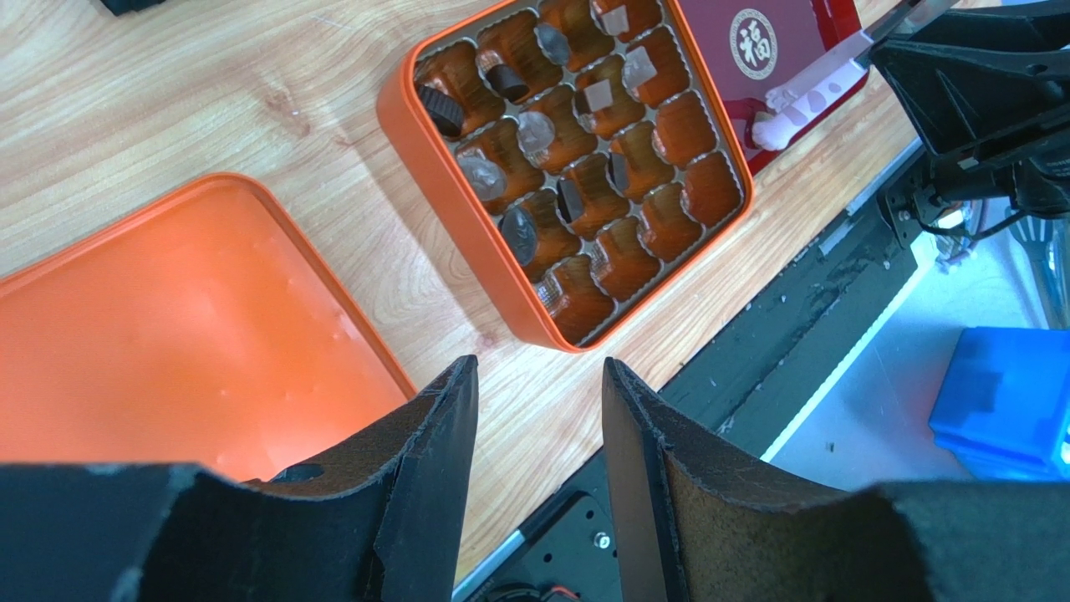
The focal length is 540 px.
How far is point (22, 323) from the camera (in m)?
0.23
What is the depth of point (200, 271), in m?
0.26
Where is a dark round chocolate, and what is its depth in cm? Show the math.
Pixel: (444, 103)
Edges: (430, 86), (459, 134)
Size in the image = √((459 - 430)² + (134 - 86)²) = 56 px
Real size ≈ 2.9 cm
Depth = focal length · real size / size in the image = 540 · 2.9 / 56 = 28.0 cm
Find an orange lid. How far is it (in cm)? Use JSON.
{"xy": [195, 352], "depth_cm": 26.4}
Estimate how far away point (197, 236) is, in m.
0.26
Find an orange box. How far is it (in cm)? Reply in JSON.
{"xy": [640, 178], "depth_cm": 36.2}
